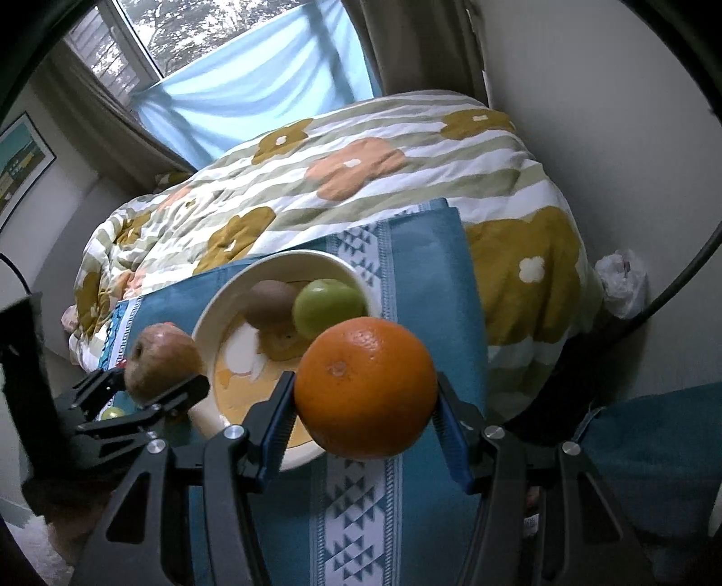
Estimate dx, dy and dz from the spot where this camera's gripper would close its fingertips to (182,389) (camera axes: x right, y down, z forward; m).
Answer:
(-0.114, 0.015, 0.013)

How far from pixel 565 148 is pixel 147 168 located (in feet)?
6.938

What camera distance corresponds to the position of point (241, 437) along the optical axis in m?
0.068

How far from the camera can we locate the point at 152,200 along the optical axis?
1097mm

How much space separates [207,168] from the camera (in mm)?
1050

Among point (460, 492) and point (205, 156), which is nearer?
point (460, 492)

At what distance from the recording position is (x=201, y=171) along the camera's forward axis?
1.052m

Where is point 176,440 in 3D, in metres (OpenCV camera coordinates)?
(-0.207, 0.148, 0.230)

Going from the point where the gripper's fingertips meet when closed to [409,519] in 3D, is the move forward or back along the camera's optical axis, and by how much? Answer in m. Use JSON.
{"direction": "forward", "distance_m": 0.019}

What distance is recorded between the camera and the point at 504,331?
0.397 m

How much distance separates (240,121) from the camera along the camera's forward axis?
1.167m

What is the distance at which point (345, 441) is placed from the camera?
0.088m

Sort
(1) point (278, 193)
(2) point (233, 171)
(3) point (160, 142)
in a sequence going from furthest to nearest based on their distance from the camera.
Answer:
(3) point (160, 142), (2) point (233, 171), (1) point (278, 193)

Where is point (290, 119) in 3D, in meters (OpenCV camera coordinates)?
(-0.382, -1.015, 1.202)

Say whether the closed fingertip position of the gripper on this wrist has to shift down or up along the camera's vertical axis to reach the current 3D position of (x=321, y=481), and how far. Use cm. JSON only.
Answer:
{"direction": "down", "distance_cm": 9.7}

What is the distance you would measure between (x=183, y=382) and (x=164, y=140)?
1829 millimetres

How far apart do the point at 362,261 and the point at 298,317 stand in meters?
0.097

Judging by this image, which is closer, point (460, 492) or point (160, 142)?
point (460, 492)

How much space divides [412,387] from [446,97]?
3.775 ft

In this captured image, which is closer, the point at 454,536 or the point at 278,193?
the point at 454,536

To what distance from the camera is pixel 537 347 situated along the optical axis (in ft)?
1.320

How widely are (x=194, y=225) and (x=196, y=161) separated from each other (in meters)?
0.886

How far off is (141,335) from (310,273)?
0.163 m

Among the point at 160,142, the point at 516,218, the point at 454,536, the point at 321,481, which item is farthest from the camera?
the point at 160,142

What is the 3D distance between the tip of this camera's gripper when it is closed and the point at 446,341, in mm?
95

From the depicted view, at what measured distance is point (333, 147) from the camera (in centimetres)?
77.6

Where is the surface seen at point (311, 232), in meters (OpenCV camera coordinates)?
(-0.116, -0.173, 0.618)
